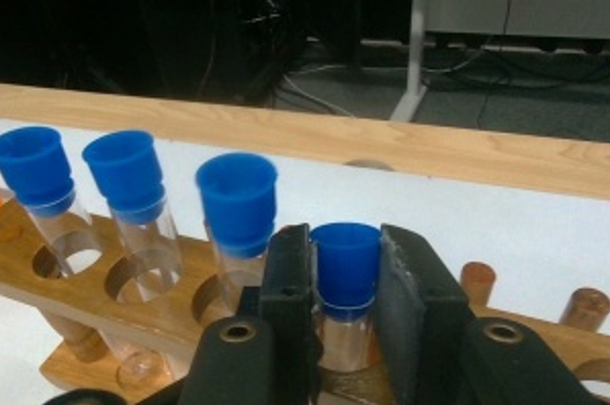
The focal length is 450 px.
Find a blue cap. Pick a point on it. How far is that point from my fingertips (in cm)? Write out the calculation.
Where the fingertips would meet: pixel (335, 266), depth ≈ 11.2 cm
Blue cap: pixel (236, 178), depth ≈ 8.9 cm
Forward = object depth - fingertip depth = 8.9 - 11.2 = -2.3 cm
Right of the fingertips ≈ -2.2 cm
Down from the fingertips ≈ -1.9 cm
Distance = sqrt(forward^2 + right^2 + down^2) = sqrt((-2.3)^2 + (-2.2)^2 + (-1.9)^2) = 3.7 cm
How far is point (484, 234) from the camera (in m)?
0.244
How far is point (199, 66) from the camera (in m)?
1.480
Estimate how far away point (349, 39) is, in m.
1.568
